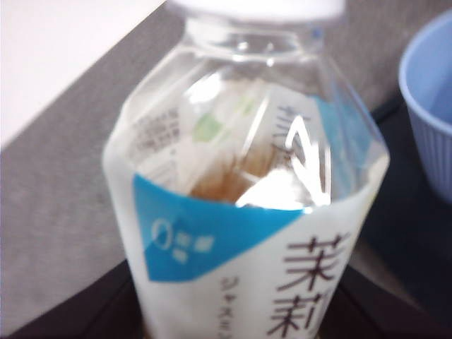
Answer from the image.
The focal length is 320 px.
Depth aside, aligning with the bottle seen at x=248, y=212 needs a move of 0 inches to the right and 2 inches up.
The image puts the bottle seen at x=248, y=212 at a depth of 2 inches.
